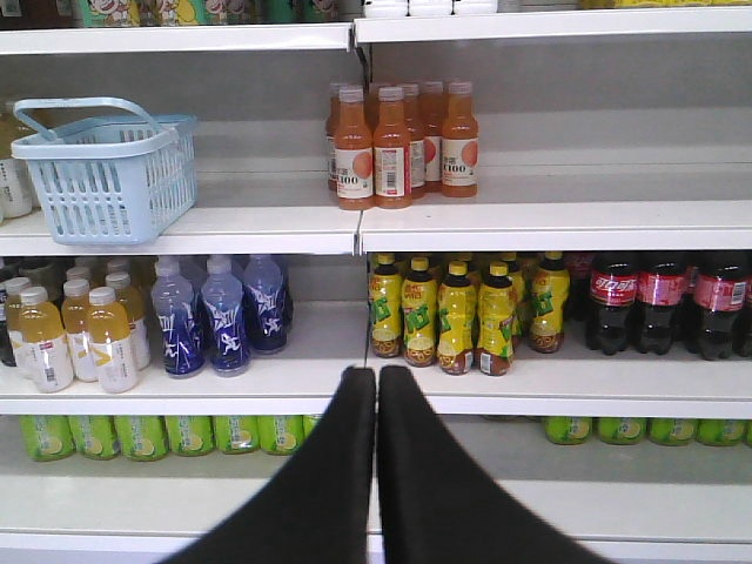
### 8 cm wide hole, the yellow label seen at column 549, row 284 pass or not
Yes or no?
Yes.

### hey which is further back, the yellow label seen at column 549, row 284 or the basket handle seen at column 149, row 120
yellow label

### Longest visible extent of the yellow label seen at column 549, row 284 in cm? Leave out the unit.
12.3

